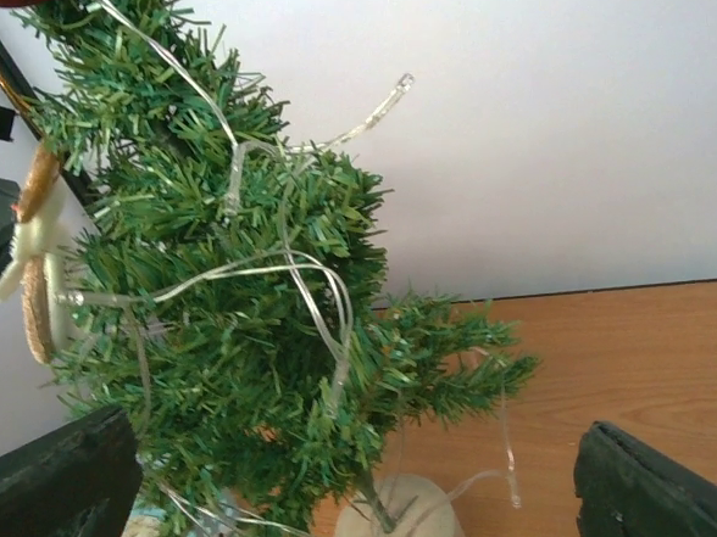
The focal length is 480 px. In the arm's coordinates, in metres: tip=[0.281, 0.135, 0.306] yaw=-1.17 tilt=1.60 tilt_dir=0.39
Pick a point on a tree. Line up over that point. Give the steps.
Tree: pixel (235, 396)
Spot straight below the gripper: below the image
Error right in the image ≈ -0.080 m
Error up in the image ≈ 0.099 m
Image right, in the arm's axes = (cos(yaw), sin(yaw)) = (cos(-1.17), sin(-1.17)) = (0.390, -0.921)
Image up, in the arm's axes = (-sin(yaw), cos(yaw)) = (0.921, 0.390)
Move = error right × image right + error up × image up = -0.080 × (0.390, -0.921) + 0.099 × (0.921, 0.390) = (0.060, 0.112) m
Target = tip + move = (0.281, 0.135) + (0.060, 0.112) = (0.341, 0.247) m
Length of the move = √(0.060² + 0.112²) = 0.127 m
Lined up to begin with (within 0.02 m)? 0.127 ≥ 0.02, so no
